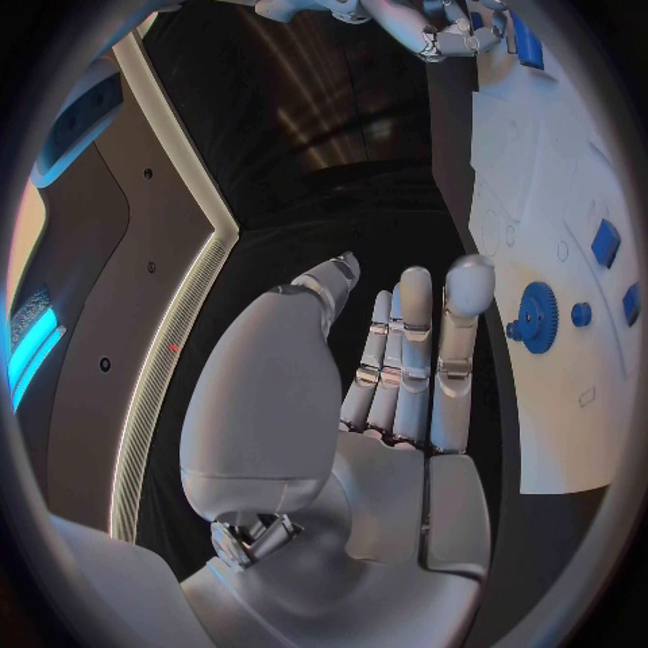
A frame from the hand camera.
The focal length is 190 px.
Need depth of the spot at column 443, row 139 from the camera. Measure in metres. It's 0.350 m away.
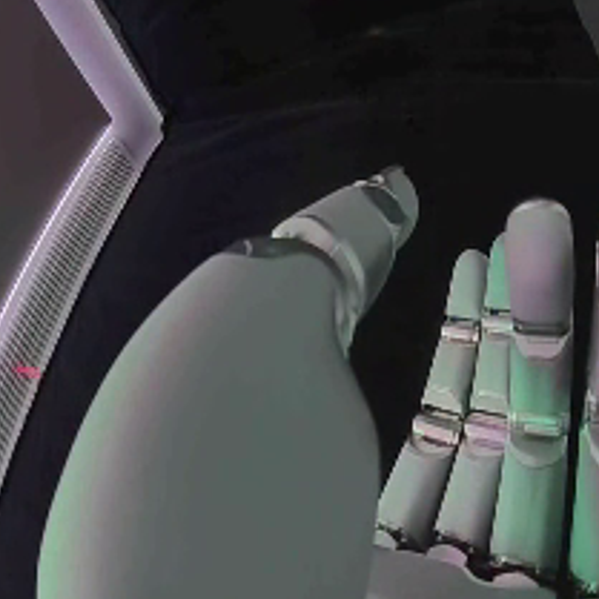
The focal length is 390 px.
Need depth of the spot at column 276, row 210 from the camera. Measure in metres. It's 1.043 m away.
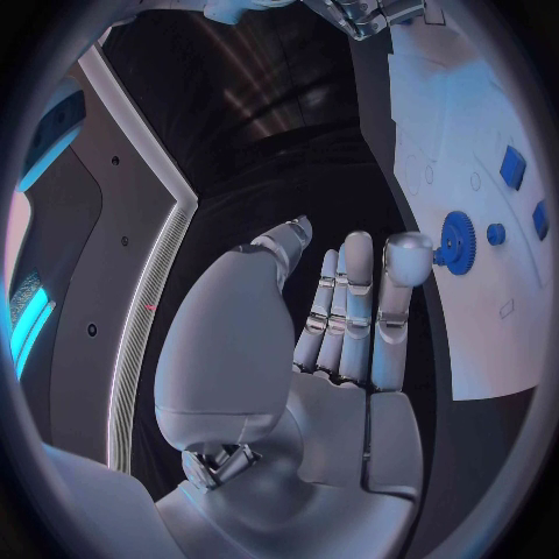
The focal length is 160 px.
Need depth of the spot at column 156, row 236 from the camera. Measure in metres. It's 1.224 m away.
